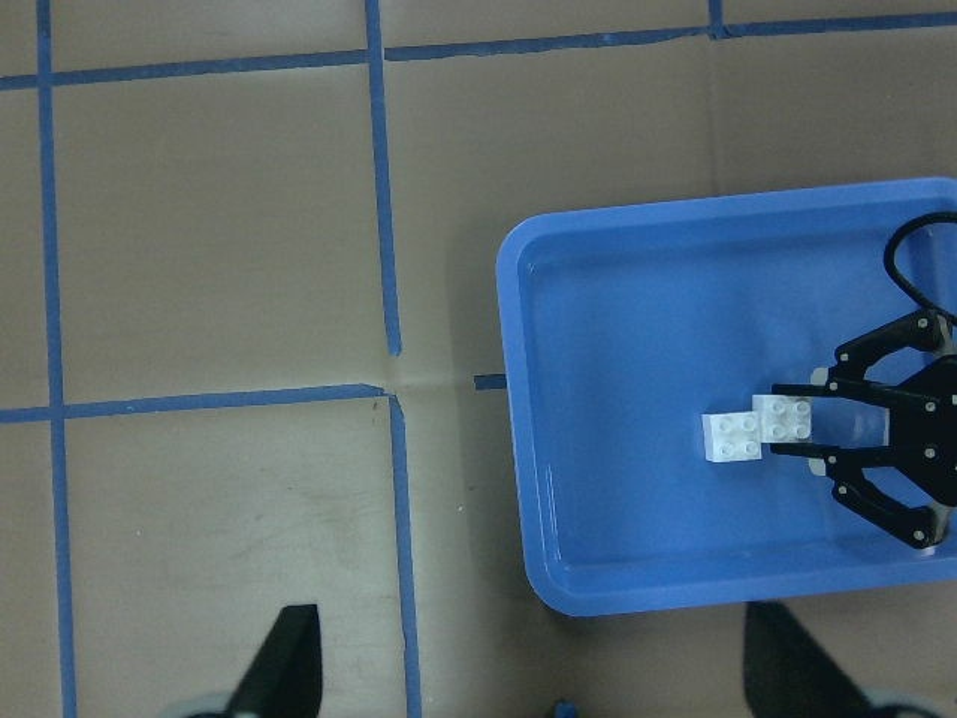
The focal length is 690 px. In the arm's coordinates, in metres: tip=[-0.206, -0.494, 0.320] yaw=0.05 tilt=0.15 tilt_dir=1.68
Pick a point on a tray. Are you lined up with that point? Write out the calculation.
Tray: at (518, 449)
Spot straight below the gripper: (505, 462)
Gap right in the picture ~ 0.009 m
Gap up in the picture ~ 0.013 m
Picture right, in the arm's axes = (cos(yaw), sin(yaw)) = (cos(0.05), sin(0.05)) = (0.999, 0.050)
Picture up, in the arm's axes = (-sin(yaw), cos(yaw)) = (-0.050, 0.999)
Move = gap right * picture right + gap up * picture up = 0.009 * (0.999, 0.050) + 0.013 * (-0.050, 0.999) = (0.008, 0.013) m
New position = tip + move = (-0.206, -0.494) + (0.008, 0.013) = (-0.198, -0.481) m
Distance to move = sqrt(0.008**2 + 0.013**2) = 0.015 m
Lined up (within 0.02 m)? 0.015 < 0.02, so yes
